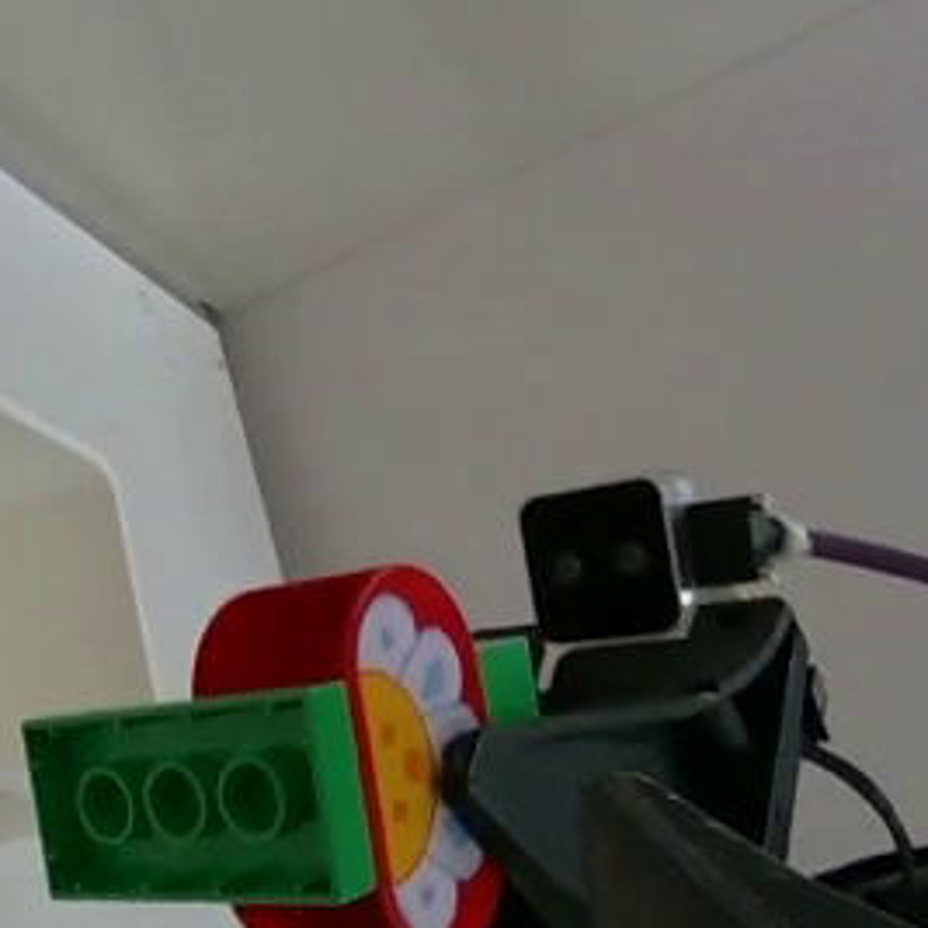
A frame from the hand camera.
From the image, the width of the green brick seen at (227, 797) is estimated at 3 cm.
